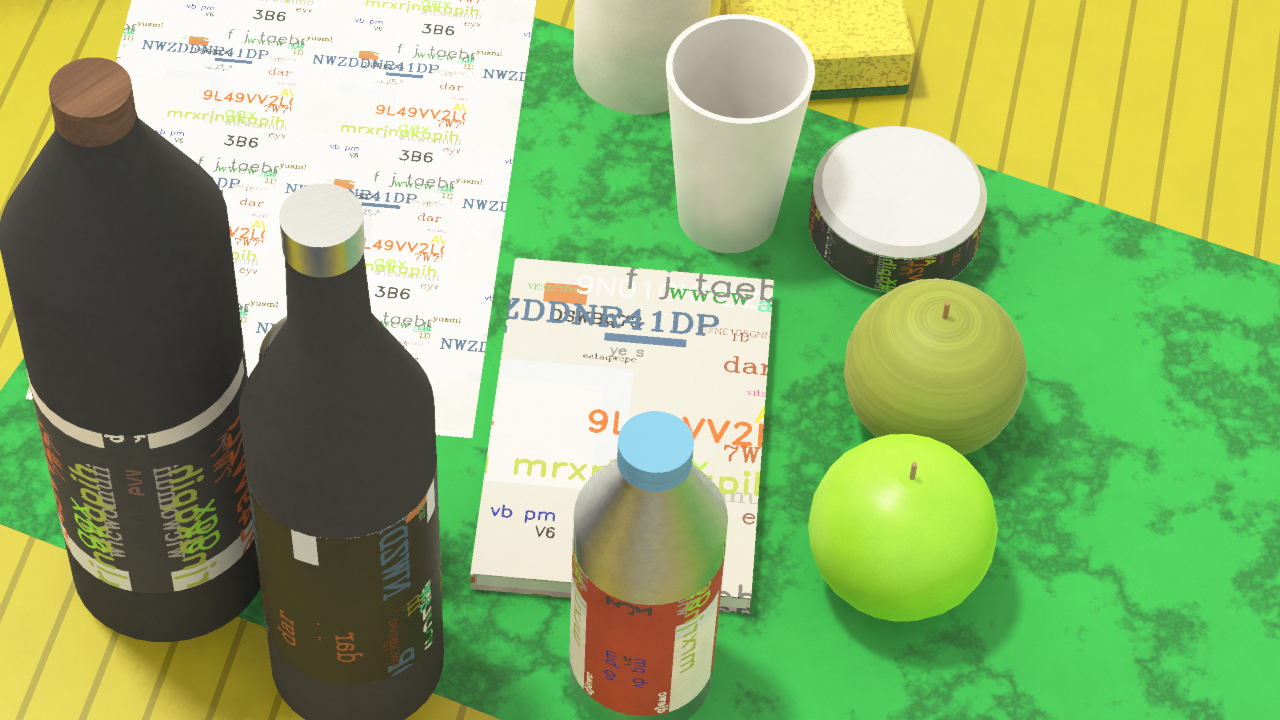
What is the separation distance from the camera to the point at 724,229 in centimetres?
140.5

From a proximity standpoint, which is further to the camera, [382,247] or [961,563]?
[382,247]

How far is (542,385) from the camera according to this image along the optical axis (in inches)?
53.26

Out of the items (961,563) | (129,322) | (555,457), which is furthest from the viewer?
(555,457)

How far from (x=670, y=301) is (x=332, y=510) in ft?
1.03

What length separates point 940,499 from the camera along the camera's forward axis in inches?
49.03

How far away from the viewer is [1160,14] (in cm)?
153.3

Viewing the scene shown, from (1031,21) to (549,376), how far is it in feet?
1.16

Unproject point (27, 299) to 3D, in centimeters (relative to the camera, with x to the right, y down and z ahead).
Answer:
(-23.3, -2.3, 110.3)

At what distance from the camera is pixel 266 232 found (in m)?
1.42

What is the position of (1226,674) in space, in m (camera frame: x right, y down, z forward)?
(0.260, 0.140, 1.284)

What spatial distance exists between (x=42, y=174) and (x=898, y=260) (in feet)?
1.52

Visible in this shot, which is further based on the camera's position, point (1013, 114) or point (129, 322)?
point (1013, 114)

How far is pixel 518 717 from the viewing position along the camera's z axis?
4.129 feet

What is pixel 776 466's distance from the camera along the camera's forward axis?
1345 millimetres

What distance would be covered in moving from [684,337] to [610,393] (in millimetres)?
49

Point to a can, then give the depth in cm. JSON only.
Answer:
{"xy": [896, 207], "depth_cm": 139.8}

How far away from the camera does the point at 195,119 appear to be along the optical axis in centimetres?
146.3
